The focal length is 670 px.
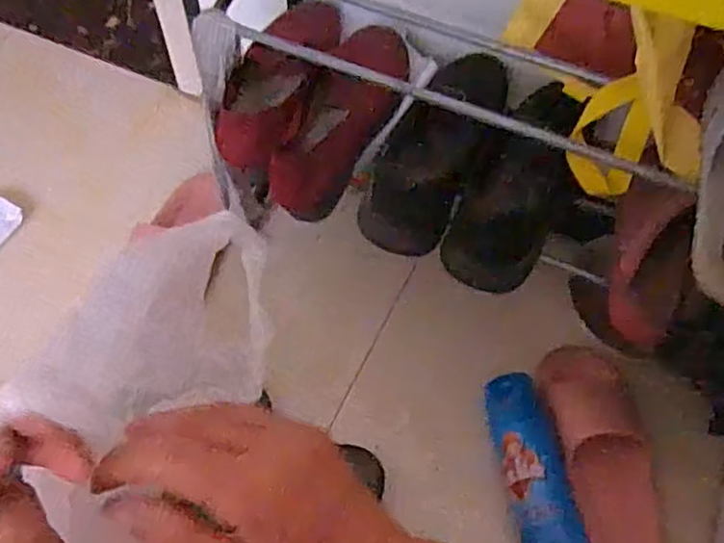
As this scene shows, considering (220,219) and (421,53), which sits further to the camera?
(421,53)

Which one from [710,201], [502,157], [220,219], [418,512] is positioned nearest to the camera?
[220,219]

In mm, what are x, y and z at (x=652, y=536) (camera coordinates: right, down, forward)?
(312, 285, 721)

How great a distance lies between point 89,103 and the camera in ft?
3.320

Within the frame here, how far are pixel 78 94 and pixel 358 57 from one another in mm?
484

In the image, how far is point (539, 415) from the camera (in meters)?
0.715

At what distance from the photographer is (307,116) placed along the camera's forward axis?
0.697 m

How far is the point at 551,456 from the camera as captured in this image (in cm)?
69.4

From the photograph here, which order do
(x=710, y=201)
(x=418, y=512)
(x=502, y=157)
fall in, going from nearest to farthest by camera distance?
(x=710, y=201), (x=502, y=157), (x=418, y=512)

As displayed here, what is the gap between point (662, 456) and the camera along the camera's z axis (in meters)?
0.739

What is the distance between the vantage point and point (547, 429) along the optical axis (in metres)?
0.707

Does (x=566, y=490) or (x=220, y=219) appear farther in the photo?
(x=566, y=490)

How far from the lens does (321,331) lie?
0.793m

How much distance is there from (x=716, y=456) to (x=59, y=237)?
87.7 centimetres

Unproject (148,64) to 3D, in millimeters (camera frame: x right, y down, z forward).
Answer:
(-380, -369, 1195)

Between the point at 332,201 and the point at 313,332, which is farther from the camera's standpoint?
the point at 313,332

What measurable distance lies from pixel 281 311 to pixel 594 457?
393 millimetres

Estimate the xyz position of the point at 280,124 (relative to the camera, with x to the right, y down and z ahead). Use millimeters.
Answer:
(-84, -152, 693)

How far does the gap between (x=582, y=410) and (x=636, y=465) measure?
80 millimetres

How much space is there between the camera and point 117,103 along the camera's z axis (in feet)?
3.311

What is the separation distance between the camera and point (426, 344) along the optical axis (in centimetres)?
79.5

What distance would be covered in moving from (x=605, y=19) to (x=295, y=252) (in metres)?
0.407

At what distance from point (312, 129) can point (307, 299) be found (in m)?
0.204
